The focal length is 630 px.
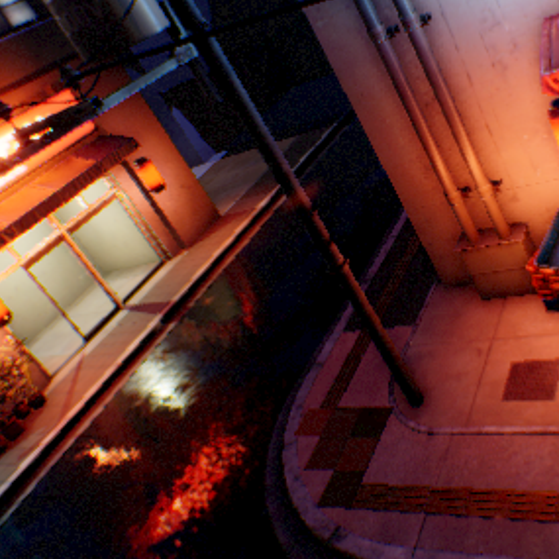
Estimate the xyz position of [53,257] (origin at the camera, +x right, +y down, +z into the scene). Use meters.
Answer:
(-6.06, -0.77, 19.35)

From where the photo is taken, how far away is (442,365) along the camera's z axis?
8822 millimetres

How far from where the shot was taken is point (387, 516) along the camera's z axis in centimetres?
742

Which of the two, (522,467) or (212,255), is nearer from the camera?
(522,467)

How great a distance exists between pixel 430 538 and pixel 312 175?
1344cm

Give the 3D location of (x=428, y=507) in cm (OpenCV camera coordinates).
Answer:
(172, 249, 718)

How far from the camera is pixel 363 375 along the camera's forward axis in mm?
9640

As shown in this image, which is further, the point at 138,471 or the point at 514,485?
the point at 138,471

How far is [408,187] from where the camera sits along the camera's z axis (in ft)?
30.4

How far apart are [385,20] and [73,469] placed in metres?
9.48

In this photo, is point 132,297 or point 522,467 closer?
point 522,467

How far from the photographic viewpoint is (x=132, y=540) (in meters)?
10.1

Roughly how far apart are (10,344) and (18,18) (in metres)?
7.77

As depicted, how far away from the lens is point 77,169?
1603 cm

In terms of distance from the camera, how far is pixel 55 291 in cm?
1933

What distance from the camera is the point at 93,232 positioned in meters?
19.5

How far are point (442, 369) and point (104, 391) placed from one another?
8.01 metres

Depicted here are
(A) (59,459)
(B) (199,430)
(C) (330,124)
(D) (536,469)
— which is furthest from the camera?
(C) (330,124)

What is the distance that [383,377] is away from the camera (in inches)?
368

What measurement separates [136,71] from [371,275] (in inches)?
666

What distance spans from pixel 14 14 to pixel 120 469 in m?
11.2

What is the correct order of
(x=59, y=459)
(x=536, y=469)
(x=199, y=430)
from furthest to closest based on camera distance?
(x=59, y=459), (x=199, y=430), (x=536, y=469)

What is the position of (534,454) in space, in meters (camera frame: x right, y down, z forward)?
(2.86, 1.93, 6.85)
